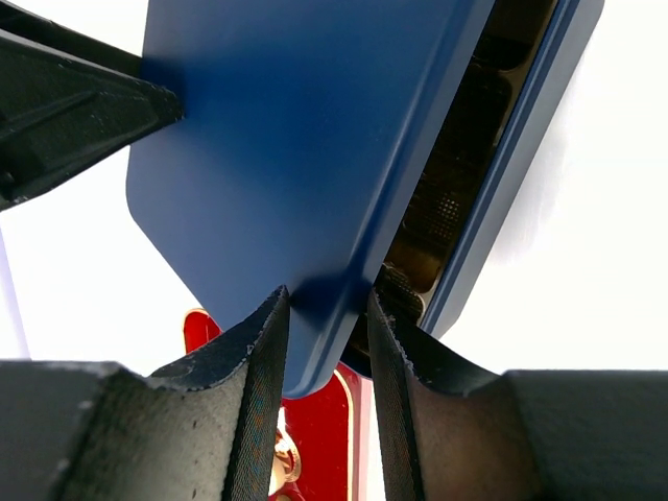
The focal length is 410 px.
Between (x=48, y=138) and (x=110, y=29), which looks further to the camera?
(x=110, y=29)

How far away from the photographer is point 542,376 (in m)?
0.034

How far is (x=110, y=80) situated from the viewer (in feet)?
0.534

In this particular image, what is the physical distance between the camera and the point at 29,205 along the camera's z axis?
0.519m

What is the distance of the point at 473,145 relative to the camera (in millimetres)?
135

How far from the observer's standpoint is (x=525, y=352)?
0.644 feet

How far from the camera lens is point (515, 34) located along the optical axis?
12.5cm

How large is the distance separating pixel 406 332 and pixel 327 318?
43mm

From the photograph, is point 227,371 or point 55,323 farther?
point 55,323

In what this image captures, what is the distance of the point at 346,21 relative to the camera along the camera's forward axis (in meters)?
0.125

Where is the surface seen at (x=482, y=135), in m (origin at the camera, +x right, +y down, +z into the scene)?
(0.048, -0.038, 0.133)

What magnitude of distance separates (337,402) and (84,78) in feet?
0.748

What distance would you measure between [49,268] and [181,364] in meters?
0.563

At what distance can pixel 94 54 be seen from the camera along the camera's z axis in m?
0.211

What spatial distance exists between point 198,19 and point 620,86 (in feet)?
0.570

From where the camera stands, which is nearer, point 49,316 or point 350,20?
point 350,20

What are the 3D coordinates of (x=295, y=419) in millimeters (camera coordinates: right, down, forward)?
(-30, 126, 304)
